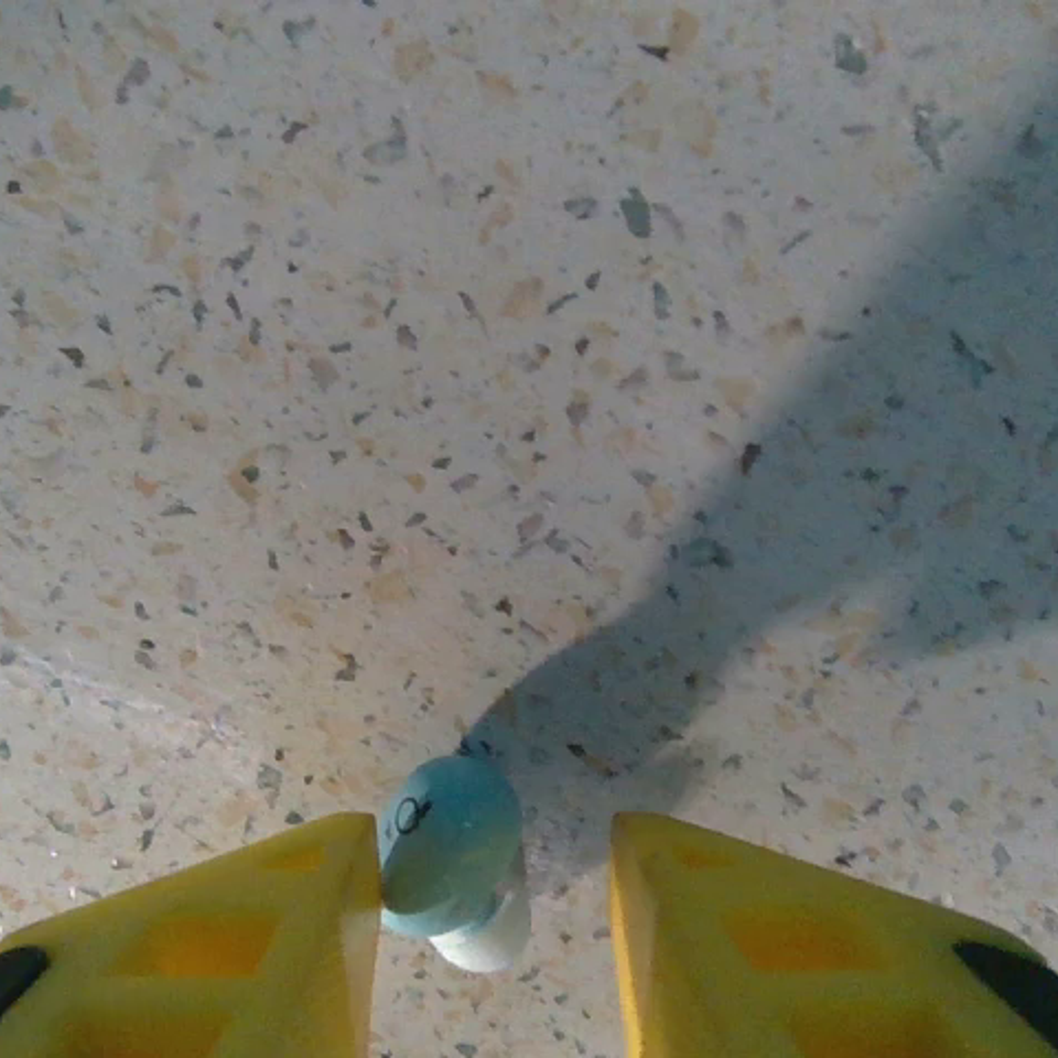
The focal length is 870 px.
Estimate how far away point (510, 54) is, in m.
0.088
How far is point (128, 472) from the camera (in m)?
0.098
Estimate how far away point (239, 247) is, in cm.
9.3
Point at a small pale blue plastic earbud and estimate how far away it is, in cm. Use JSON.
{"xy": [450, 827], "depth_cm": 9.4}
